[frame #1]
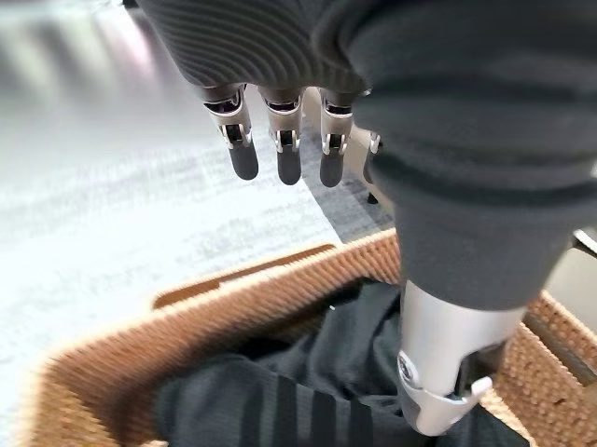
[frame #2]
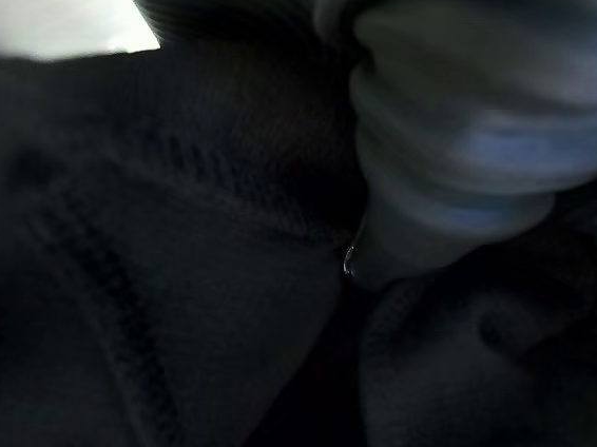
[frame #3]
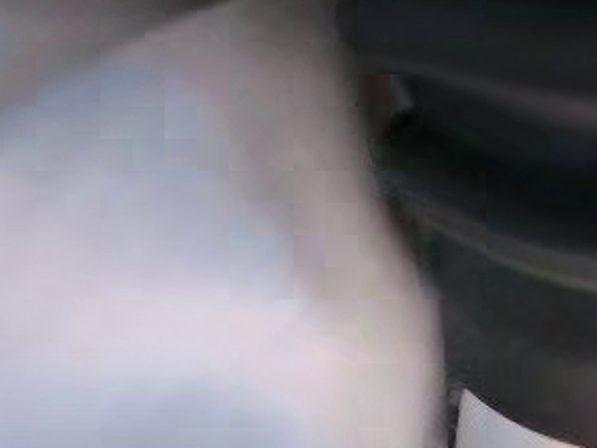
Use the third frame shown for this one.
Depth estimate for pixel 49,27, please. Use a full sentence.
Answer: The depth of pixel 49,27 is 10.3 centimetres.
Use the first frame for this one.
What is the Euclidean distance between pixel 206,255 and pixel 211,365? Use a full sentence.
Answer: The actual distance between pixel 206,255 and pixel 211,365 is close to 37.6 centimetres.
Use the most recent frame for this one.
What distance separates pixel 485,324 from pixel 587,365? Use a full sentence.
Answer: The segment joining pixel 485,324 and pixel 587,365 has a length of 1.3 centimetres.
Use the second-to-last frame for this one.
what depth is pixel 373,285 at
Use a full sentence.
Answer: Pixel 373,285 lies at roughly 7.6 centimetres from the camera.
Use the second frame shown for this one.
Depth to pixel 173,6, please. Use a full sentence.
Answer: The depth of pixel 173,6 is 8.1 centimetres.
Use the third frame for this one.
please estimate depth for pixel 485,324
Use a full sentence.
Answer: The distance from the camera to pixel 485,324 comes out to 7.1 centimetres.
